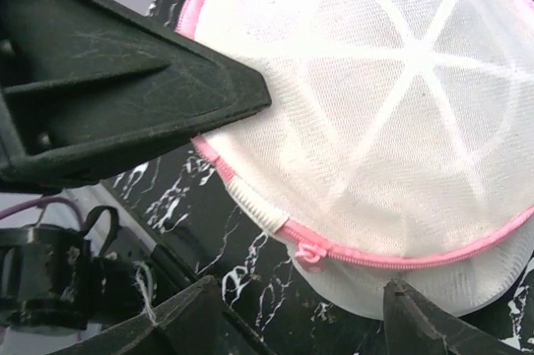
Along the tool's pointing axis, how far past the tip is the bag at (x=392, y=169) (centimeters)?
approx. 4.0 cm
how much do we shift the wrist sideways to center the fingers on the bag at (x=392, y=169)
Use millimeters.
right: 35 mm
